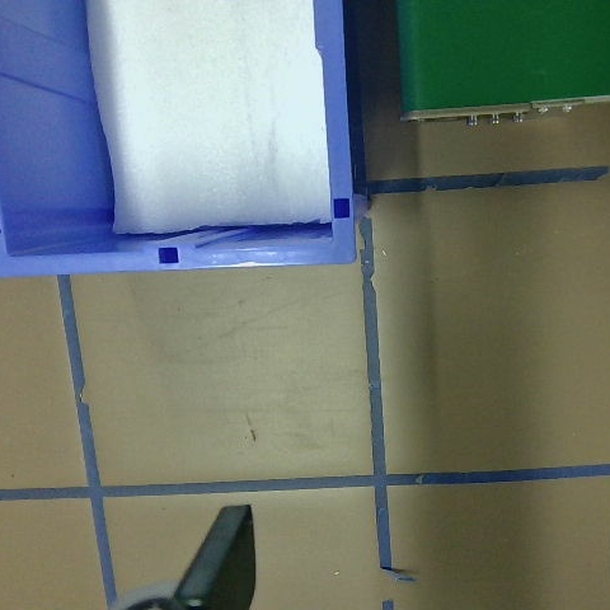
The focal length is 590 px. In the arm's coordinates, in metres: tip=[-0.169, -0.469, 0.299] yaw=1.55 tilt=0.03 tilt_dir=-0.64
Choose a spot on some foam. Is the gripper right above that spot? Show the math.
Foam: at (209, 85)
Going straight down, the gripper lands at: (407, 327)
Error right in the picture ≈ -0.135 m
Error up in the picture ≈ 0.178 m
Picture right, in the arm's axes = (cos(yaw), sin(yaw)) = (cos(1.55), sin(1.55)) = (0.021, 1.000)
Picture up, in the arm's axes = (-sin(yaw), cos(yaw)) = (-1.000, 0.021)
Move = error right × picture right + error up × picture up = -0.135 × (0.021, 1.000) + 0.178 × (-1.000, 0.021) = (-0.181, -0.131) m
New position = tip + move = (-0.169, -0.469) + (-0.181, -0.131) = (-0.350, -0.600) m
Distance to move = √((-0.181)² + (-0.131)²) = 0.223 m
Lined up (within 0.02 m)? 0.223 ≥ 0.02, so no
